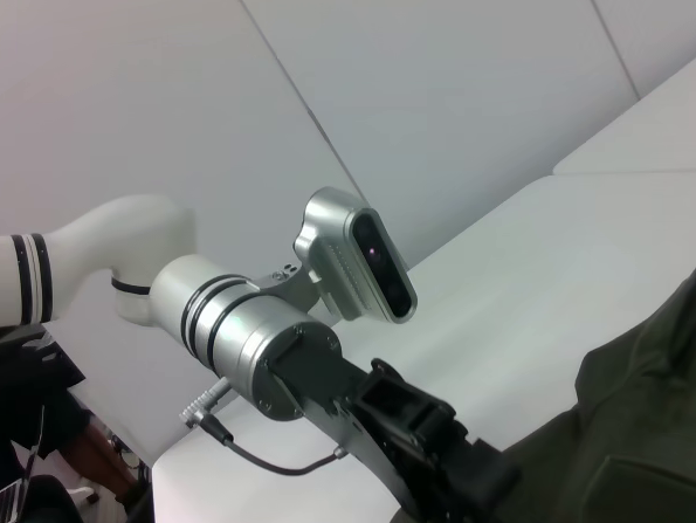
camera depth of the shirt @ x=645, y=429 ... 0.373 metres
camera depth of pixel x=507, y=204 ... 0.926 metres
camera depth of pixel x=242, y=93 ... 0.893 metres
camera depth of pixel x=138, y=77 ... 0.850 metres
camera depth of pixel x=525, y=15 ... 0.965 metres
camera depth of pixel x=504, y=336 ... 0.615 metres
